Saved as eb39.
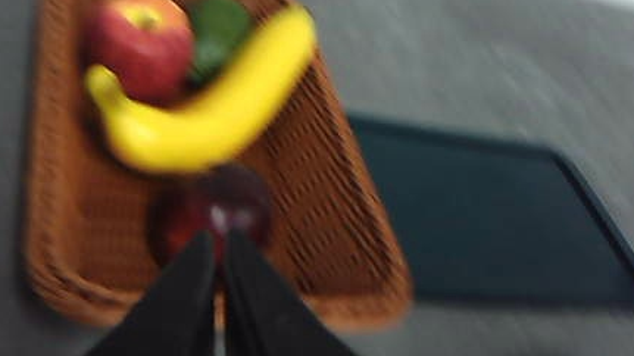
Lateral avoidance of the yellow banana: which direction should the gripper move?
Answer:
right
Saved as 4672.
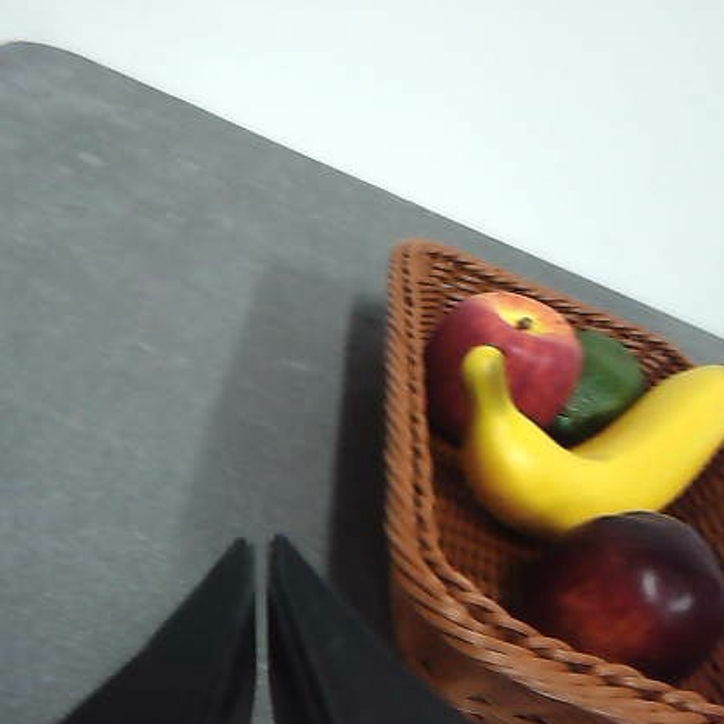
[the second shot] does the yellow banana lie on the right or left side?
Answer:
right
